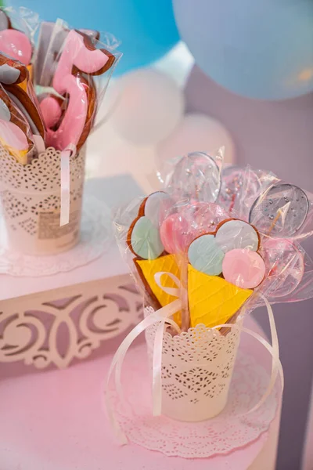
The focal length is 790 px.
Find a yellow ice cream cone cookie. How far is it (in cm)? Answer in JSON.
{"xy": [152, 251], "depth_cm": 96.9}
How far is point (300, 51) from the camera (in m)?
1.07
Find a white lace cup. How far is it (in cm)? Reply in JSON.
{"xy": [196, 370], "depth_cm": 96.8}
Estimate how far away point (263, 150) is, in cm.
132.4
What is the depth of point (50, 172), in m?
1.06
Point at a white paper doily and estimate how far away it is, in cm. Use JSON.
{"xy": [198, 432], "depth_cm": 100.8}
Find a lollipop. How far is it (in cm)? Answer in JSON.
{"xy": [280, 210], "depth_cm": 97.1}
